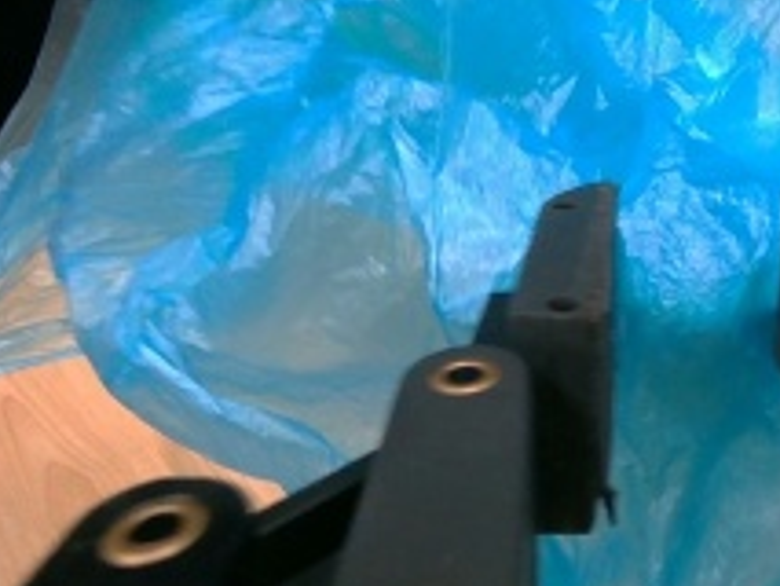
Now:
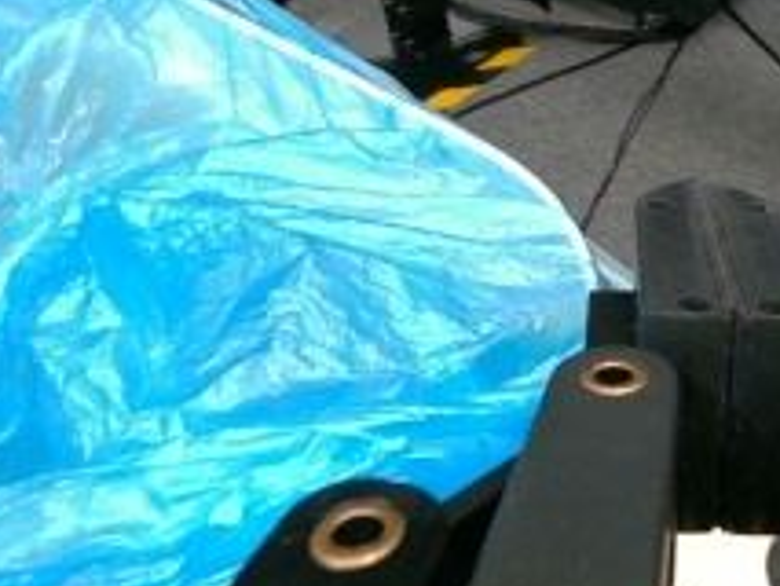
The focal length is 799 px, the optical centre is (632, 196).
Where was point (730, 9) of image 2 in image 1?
out of view
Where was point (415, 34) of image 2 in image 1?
hidden
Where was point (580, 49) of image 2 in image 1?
hidden
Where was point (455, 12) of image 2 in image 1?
out of view
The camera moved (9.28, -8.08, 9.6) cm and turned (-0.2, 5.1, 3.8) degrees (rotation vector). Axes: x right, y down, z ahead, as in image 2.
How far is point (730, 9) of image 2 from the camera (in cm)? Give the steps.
Match in image 1: out of view, so can't triangulate
Depth: about 178.4 cm
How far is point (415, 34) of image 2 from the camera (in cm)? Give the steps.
Match in image 1: hidden, so can't triangulate
Depth: about 158.9 cm
